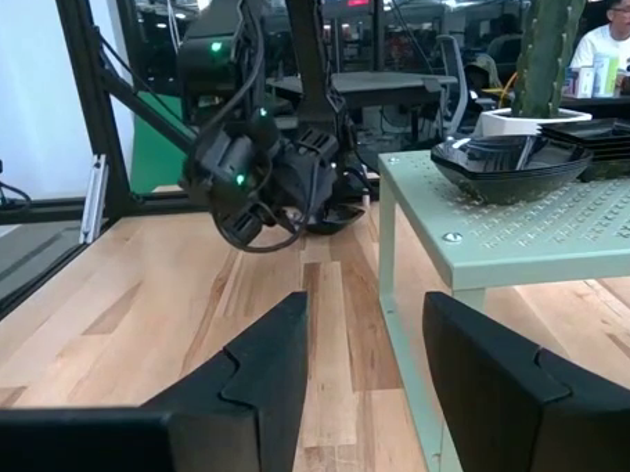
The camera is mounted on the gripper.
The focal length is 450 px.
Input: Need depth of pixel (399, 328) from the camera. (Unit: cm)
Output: It's roughly 40.5 centimeters from the lens.
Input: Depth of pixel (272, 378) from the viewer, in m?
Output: About 0.068 meters from the camera.
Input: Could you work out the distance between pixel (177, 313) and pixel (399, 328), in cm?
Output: About 22.3 centimeters apart.
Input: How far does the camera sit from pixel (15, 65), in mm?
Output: 2666 millimeters or so.
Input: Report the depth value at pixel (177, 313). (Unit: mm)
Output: Roughly 463 millimeters from the viewpoint.
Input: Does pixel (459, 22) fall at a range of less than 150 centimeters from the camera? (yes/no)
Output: no
